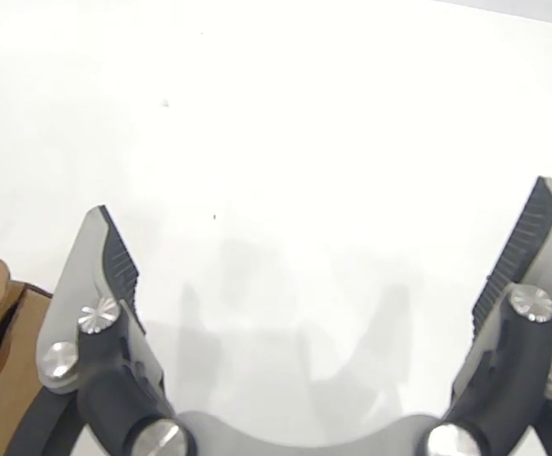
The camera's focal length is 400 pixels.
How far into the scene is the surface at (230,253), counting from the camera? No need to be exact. About 10 in
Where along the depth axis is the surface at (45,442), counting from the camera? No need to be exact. About 3 in
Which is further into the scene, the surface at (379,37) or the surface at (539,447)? The surface at (379,37)
